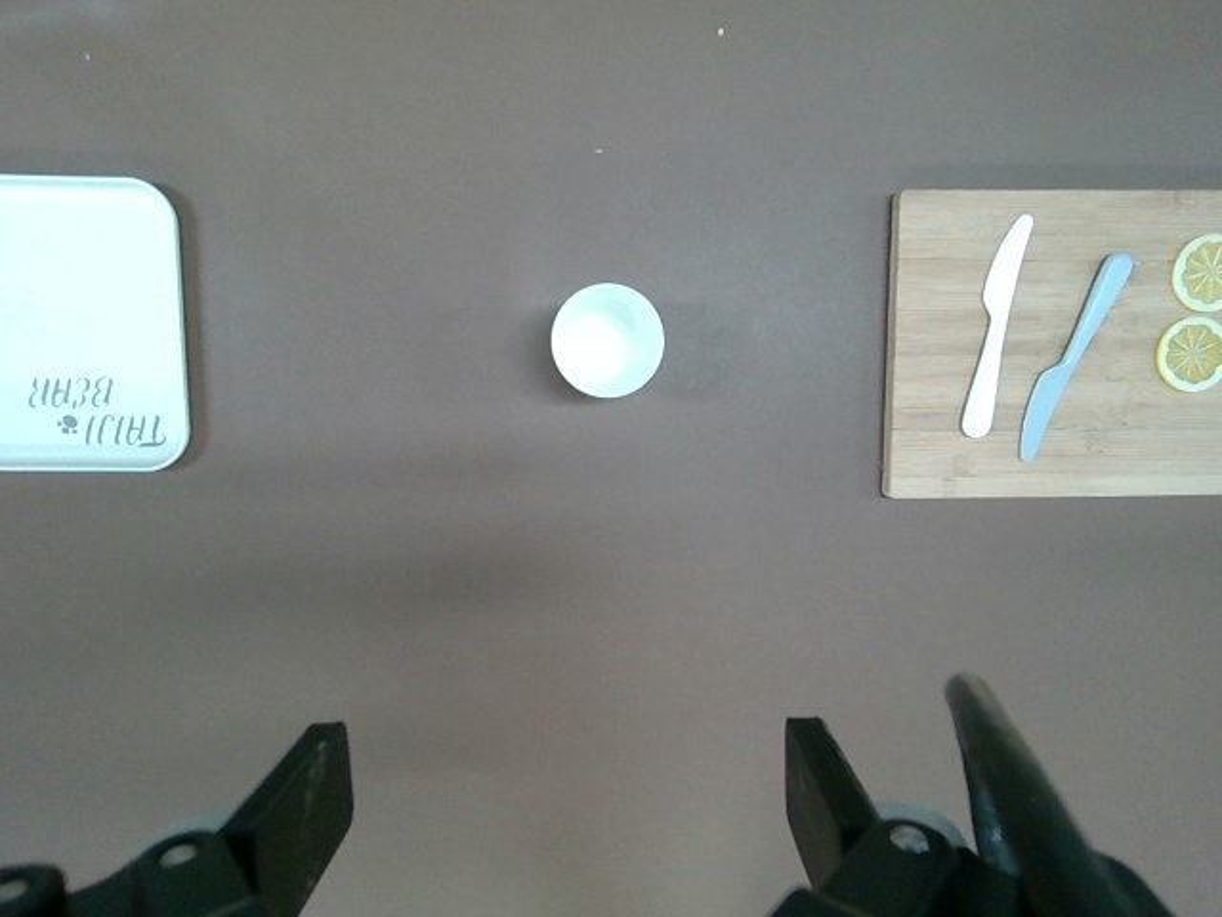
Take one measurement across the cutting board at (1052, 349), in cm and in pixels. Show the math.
Actual size ≈ 23.7 cm
Edge pixels: (1052, 191), (1052, 495)
Size in pixels = 495 − 191 = 304 px
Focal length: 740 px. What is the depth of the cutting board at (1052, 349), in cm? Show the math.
Distance = focal length × actual size ÷ size in pixels = 740 × 23.7 ÷ 304 = 57.7 cm
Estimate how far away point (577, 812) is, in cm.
62.4
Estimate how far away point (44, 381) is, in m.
0.568
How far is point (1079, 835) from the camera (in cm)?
9.8
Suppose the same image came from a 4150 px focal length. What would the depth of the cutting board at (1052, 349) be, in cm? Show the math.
Distance = focal length × actual size ÷ size in pixels = 4150 × 23.7 ÷ 304 = 323.5 cm
